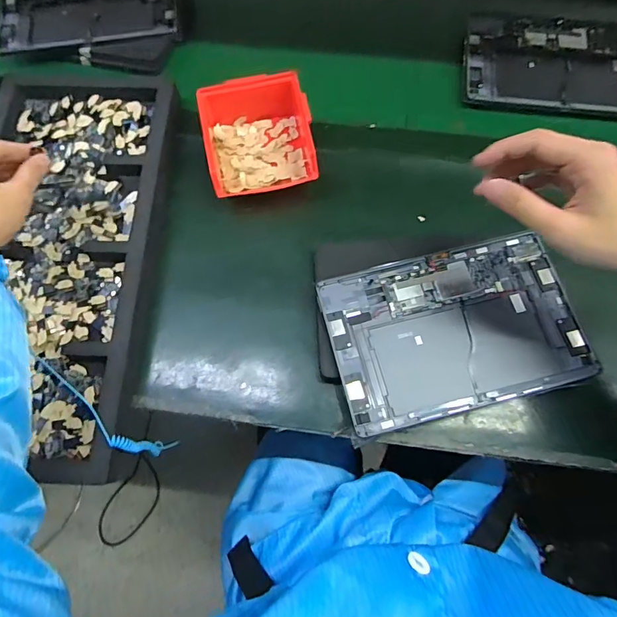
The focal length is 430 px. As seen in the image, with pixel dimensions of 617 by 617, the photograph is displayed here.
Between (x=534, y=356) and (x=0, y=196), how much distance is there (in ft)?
1.71

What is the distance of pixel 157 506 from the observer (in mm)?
1059

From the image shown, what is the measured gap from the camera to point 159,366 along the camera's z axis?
469mm

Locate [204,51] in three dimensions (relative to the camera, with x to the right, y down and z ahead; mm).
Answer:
(-182, -451, 757)

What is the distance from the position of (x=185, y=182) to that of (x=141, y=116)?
0.334ft

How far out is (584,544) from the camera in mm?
776

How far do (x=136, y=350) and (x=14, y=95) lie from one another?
378 millimetres

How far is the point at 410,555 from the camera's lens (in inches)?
14.21

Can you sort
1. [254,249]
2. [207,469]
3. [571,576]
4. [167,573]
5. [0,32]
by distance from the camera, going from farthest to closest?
[207,469] → [167,573] → [571,576] → [0,32] → [254,249]

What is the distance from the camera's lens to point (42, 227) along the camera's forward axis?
507 mm

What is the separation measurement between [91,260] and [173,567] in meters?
0.80

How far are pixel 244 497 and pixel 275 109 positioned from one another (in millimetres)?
524

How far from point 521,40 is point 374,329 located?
49.1cm

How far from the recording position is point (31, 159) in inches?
16.78

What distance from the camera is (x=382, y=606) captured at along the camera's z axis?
0.993ft

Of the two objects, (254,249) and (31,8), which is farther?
(31,8)

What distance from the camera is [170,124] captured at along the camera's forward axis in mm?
551

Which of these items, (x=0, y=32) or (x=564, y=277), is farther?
(x=0, y=32)

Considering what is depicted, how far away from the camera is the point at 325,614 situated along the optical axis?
277mm

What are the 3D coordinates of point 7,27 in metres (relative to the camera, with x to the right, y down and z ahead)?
(-0.430, -0.402, 0.618)

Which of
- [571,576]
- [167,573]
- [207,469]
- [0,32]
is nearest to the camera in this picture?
[0,32]

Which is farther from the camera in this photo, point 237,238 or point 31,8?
point 31,8

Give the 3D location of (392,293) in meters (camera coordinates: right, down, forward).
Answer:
(0.091, -0.016, 0.463)
